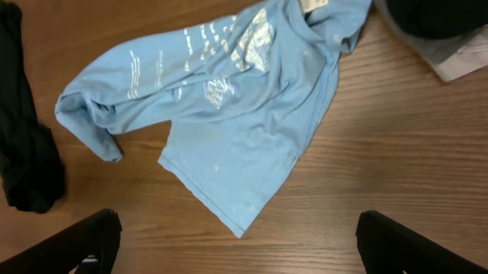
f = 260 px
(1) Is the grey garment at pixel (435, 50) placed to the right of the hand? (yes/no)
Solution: yes
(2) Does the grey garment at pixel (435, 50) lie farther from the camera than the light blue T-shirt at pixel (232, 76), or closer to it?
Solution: closer
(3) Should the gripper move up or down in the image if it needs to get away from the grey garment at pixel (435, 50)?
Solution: down
